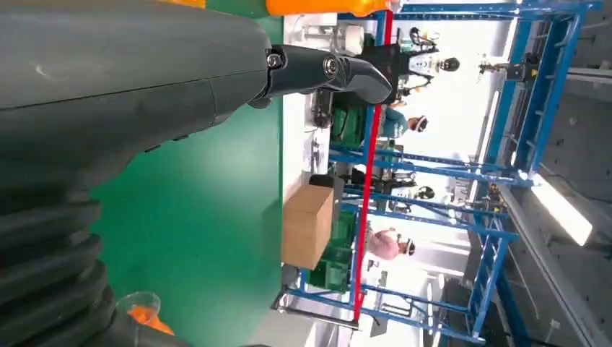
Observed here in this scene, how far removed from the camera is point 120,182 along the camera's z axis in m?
0.38

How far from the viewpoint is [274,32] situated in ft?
2.46

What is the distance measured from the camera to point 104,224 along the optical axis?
1.209 ft

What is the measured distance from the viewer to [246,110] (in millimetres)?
683
